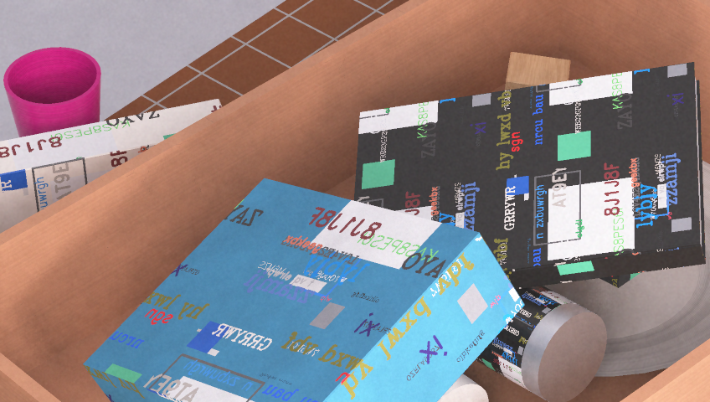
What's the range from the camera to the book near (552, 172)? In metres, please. 1.87 meters
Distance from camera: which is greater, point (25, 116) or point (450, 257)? Point (25, 116)
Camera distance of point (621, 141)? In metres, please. 1.87 meters
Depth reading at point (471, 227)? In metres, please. 1.86 meters
